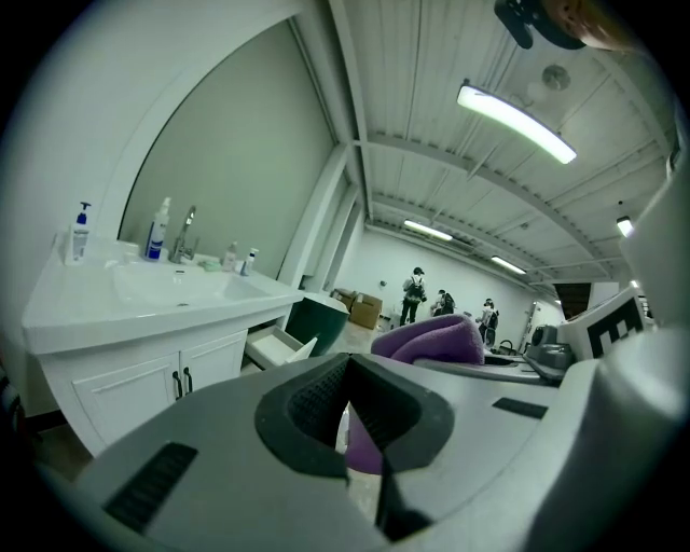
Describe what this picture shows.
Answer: A fisheye view over a grey gripper shows a white sink vanity with bottles on it, a purple cloth, and several people in the background of a large white room.
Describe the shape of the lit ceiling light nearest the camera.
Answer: It is a long, narrow bar that looks slightly curved through the lens.
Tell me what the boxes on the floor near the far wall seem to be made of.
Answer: They seem to be made of cardboard.
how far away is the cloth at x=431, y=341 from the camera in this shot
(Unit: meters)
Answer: The depth is 0.13m.
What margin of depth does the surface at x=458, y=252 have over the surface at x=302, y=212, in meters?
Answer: Something like 2.16m.
